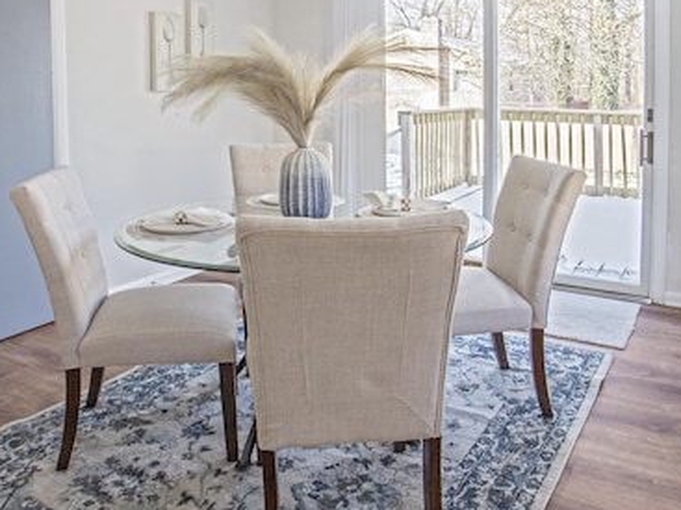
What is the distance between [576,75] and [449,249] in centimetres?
325

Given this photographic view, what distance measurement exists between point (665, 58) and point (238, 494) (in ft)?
10.9

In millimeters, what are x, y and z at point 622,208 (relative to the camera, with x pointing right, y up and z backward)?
(1648, 268, -4578)

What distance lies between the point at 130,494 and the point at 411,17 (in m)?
3.77

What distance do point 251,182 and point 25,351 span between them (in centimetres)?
134

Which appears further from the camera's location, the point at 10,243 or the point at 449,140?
the point at 449,140

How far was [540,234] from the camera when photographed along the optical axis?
2.71m

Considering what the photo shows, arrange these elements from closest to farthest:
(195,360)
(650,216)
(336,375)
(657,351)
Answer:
1. (336,375)
2. (195,360)
3. (657,351)
4. (650,216)

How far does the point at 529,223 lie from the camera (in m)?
2.85

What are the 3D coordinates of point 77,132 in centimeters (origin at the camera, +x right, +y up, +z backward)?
(-138, 64, -403)

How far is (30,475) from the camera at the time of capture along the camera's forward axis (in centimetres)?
237

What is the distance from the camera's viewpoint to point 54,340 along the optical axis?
373 cm

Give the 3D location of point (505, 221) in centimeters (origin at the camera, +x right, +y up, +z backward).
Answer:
(65, 13, -309)

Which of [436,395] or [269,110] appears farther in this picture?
[269,110]

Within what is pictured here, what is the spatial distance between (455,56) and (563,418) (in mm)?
2820

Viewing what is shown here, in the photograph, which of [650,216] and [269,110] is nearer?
[269,110]

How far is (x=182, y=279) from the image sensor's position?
4.87m

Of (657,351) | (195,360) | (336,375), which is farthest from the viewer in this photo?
(657,351)

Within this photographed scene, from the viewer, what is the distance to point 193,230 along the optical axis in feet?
8.94

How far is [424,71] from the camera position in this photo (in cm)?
269

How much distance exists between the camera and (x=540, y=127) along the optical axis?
186 inches

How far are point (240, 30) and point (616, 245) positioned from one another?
276cm

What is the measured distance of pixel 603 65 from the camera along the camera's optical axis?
4459 mm
